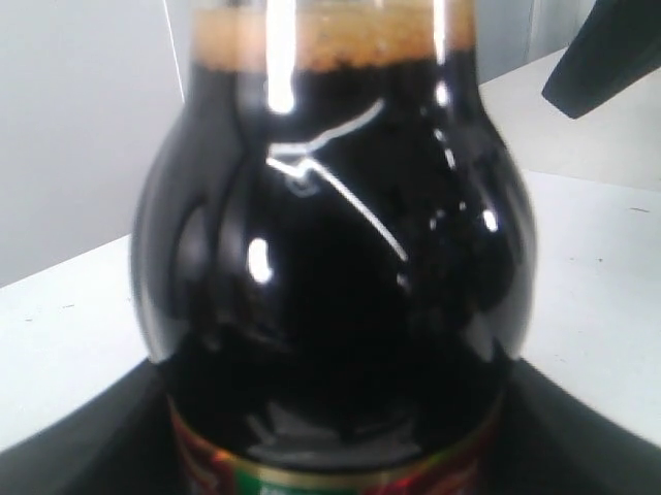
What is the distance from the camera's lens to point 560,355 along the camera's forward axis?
30.3 centimetres

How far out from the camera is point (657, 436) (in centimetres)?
24.4

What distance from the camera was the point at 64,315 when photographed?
375 millimetres

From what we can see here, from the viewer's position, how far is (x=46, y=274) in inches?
16.94

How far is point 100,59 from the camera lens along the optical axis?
80.0 cm

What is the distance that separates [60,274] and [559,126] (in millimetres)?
658

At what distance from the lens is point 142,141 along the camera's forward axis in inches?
34.69

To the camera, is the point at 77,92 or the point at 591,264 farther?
the point at 77,92

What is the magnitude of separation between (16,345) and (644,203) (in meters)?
0.535

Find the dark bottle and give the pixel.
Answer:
[331,259]

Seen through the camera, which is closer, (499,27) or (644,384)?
(644,384)

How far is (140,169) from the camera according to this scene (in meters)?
0.892

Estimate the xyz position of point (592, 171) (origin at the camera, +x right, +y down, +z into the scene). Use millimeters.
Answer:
(289, -58, 563)

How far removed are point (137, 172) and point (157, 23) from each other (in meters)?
0.252

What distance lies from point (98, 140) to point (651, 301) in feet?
2.573

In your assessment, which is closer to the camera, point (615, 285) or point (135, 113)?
point (615, 285)

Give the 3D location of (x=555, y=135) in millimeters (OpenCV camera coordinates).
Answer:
(302, -119, 685)

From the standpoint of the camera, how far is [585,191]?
0.524m
